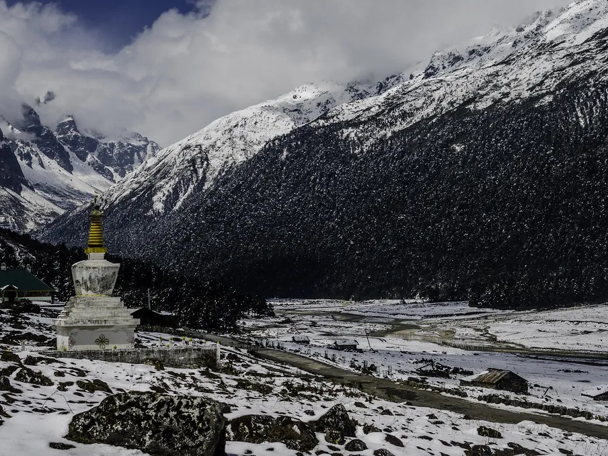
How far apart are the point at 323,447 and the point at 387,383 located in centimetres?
3013

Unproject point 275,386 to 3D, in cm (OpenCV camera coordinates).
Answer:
(-146, 808, 3325)

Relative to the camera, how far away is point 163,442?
13053 millimetres

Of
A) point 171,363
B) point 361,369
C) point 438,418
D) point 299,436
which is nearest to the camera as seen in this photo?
point 299,436

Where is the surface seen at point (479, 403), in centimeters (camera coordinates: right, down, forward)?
(1086, 1087, 4061)

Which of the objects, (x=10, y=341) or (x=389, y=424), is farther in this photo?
(x=10, y=341)

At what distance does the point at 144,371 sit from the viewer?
96.2 feet

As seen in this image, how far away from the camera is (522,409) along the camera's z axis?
39.2m

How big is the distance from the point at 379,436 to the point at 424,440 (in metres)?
2.23

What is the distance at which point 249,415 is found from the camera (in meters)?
18.1

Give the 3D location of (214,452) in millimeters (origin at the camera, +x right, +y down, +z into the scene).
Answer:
(-1812, 4526, 13132)

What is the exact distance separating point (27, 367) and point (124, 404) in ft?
36.8

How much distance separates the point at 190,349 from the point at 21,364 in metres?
12.7

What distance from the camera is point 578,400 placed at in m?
52.4

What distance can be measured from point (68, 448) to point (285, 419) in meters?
6.86

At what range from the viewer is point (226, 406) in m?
18.2

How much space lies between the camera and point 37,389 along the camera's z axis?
20.5m

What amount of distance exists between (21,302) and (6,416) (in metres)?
59.0

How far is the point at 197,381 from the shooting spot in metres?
29.9

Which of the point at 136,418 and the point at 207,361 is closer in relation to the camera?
the point at 136,418

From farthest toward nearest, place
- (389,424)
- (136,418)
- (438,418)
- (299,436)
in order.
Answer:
1. (438,418)
2. (389,424)
3. (299,436)
4. (136,418)

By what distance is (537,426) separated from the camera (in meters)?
29.5

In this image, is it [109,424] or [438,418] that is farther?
[438,418]
